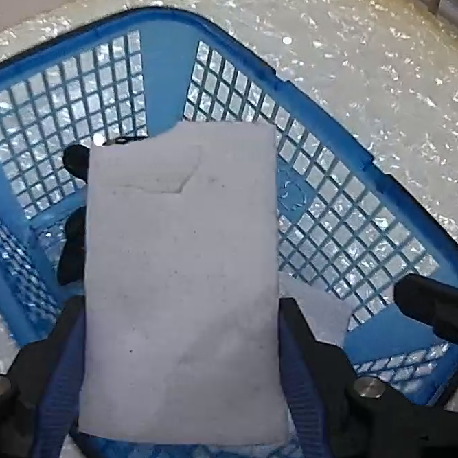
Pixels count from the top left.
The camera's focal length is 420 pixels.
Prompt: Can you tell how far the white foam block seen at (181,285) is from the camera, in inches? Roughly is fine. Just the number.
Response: 4

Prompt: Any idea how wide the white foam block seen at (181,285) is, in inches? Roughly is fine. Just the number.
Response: 2

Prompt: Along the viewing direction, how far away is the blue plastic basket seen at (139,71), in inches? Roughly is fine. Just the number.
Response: 10

